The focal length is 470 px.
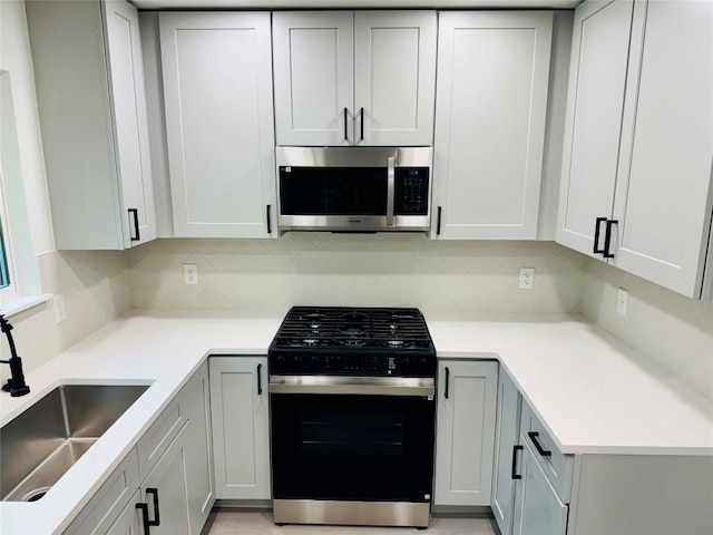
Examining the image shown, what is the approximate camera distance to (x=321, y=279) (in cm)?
268

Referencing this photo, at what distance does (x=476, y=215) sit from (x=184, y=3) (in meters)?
1.62

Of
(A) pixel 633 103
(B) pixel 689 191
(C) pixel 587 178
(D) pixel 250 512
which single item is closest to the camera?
(B) pixel 689 191

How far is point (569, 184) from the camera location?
2.15 m

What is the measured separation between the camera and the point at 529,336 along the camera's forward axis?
91.0 inches

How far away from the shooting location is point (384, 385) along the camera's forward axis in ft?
6.86

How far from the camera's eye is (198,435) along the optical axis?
6.84ft

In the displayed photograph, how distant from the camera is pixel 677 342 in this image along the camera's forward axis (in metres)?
1.81

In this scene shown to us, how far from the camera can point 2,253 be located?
1.81m

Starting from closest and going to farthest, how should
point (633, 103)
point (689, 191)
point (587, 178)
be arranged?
point (689, 191) → point (633, 103) → point (587, 178)

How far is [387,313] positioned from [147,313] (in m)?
1.34

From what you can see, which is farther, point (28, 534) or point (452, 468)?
point (452, 468)

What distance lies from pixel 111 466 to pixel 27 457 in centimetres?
54

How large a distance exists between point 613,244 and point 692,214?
0.43 metres

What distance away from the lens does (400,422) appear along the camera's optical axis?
7.05 feet

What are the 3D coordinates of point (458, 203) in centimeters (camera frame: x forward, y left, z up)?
(228, -49, 31)

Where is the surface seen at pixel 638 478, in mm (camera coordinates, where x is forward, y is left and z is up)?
(1402, -838, -627)

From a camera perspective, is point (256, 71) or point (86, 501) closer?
point (86, 501)

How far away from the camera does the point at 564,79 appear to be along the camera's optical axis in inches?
85.0

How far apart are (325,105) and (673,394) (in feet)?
5.96

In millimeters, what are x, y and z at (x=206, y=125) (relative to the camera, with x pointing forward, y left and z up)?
(2225, 706, 669)

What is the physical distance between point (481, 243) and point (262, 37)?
4.97 feet

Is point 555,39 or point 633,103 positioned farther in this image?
point 555,39
